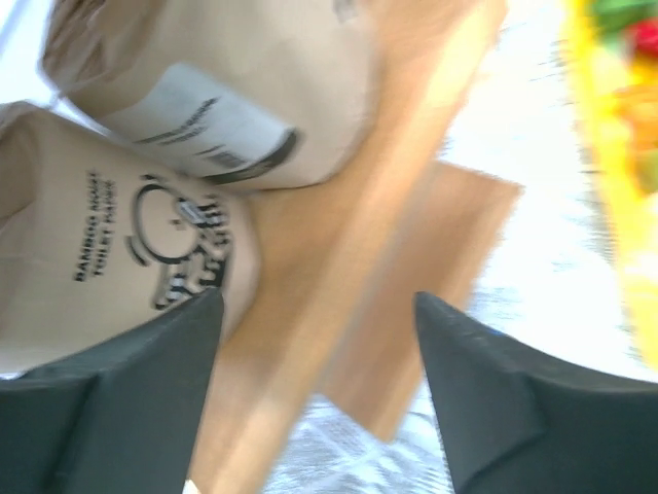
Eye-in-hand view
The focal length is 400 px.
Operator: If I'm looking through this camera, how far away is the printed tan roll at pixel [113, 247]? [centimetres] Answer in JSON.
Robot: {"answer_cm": 14.8}
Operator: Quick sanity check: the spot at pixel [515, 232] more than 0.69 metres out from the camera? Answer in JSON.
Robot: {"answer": false}
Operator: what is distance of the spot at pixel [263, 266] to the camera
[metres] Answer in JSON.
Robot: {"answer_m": 0.219}
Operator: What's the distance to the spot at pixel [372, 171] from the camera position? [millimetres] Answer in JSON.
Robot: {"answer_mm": 199}
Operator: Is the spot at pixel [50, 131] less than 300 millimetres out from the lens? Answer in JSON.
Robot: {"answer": true}
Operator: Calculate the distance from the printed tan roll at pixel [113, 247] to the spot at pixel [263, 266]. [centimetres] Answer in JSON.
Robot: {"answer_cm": 8.4}
